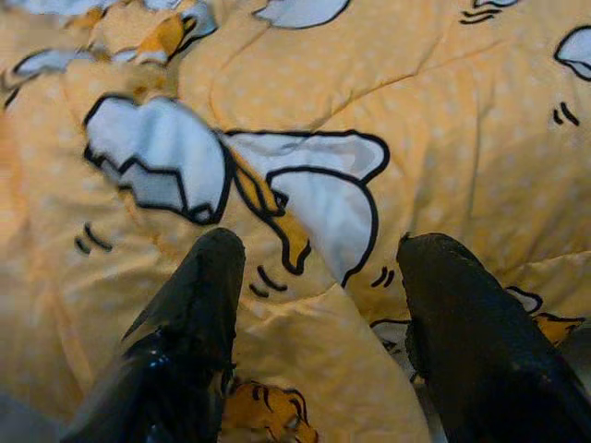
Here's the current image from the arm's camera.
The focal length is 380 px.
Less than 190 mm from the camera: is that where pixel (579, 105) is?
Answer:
no
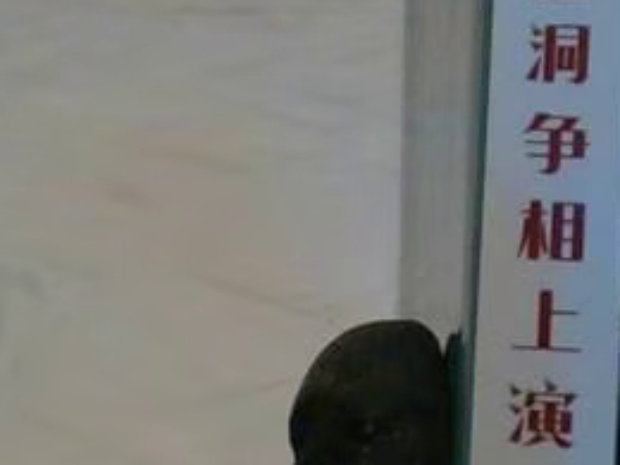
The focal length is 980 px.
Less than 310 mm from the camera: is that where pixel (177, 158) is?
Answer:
no
